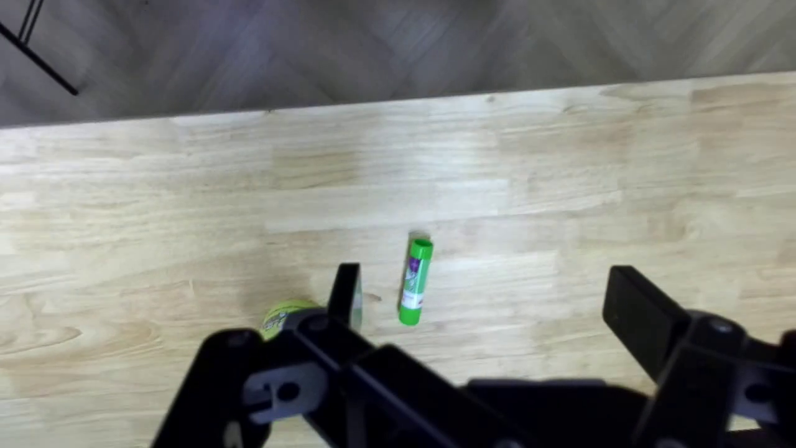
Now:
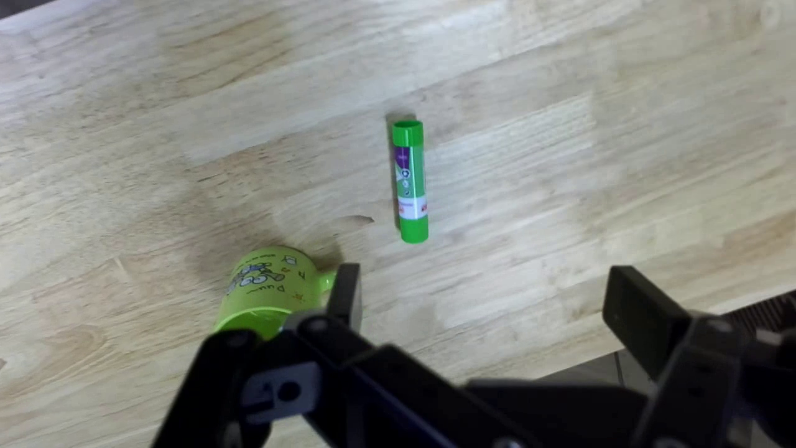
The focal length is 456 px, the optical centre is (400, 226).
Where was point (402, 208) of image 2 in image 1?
[405, 298]
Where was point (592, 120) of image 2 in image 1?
[555, 269]
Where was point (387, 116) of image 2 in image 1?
[410, 233]
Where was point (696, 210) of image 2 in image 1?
[623, 351]
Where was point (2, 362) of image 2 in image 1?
[79, 332]
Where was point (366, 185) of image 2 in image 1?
[382, 275]
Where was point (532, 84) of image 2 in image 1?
[517, 236]
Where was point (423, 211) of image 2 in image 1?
[419, 304]
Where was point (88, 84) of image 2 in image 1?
[217, 166]
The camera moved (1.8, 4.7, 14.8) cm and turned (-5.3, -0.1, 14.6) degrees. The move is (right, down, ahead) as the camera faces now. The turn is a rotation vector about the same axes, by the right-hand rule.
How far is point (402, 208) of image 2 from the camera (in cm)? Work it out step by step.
In image 1: (405, 298)
Lens distortion: small
With the camera's turn undone = (405, 298) rotated by (5.3, 0.1, -14.6) degrees = (418, 252)
Parallax in y = 252 - 208 = 44 px
Pixels from centre = 252 - 226 = 26 px
Depth = (focal length * move down - pixels from centre * move ahead) / parallax = (456 * 4.7 - 26 * 14.8) / 44 = (2143.2 - 384.8) / 44 = 1758.4 / 44 = 40.0 cm
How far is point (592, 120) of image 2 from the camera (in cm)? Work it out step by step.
In image 1: (555, 269)
Lens distortion: small
With the camera's turn undone = (555, 269) rotated by (5.3, 0.1, -14.6) degrees = (556, 187)
Parallax in y = 187 - 120 = 67 px
Pixels from centre = 187 - 226 = -39 px
Depth = (focal length * move down - pixels from centre * move ahead) / parallax = (456 * 4.7 - (-39) * 14.8) / 67 = (2143.2 - (-577.2)) / 67 = 2720.4 / 67 = 40.6 cm
